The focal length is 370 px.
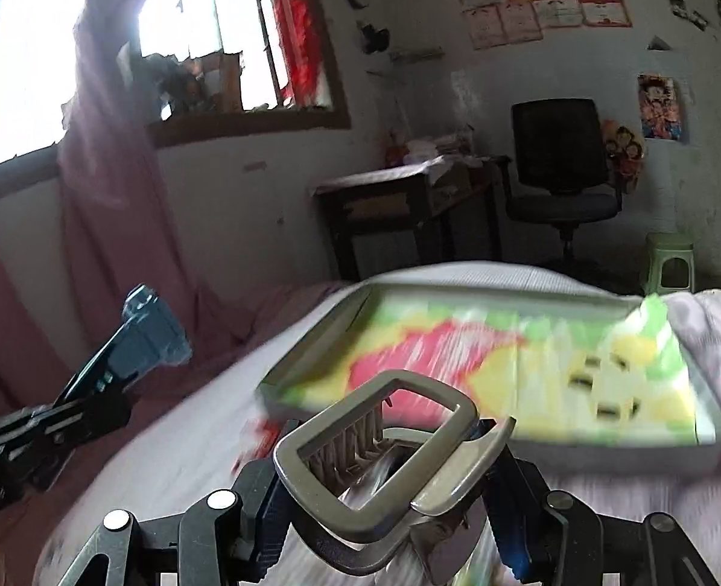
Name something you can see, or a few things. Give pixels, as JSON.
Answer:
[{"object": "shallow white box", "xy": [710, 416]}]

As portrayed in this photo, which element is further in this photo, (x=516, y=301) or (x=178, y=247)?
(x=178, y=247)

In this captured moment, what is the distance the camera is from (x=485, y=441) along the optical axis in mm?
86

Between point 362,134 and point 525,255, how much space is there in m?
1.157

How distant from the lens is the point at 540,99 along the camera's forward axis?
64.46 inches

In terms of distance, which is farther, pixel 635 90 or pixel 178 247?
pixel 635 90

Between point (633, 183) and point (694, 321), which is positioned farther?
point (633, 183)

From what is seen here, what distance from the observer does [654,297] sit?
0.310m

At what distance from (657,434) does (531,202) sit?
146.9cm

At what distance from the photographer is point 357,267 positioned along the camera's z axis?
49.50 inches

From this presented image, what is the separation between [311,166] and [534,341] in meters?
1.051

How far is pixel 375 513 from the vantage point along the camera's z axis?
0.230 ft

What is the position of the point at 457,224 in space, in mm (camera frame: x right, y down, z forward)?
(555, -405, 2091)

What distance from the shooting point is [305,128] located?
1.190 m

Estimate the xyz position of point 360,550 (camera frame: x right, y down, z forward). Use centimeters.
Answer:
(-0.1, 6.4, 7.7)

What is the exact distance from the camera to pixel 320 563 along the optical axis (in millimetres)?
156

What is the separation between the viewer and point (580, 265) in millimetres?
1738

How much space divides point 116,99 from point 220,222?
0.430 meters
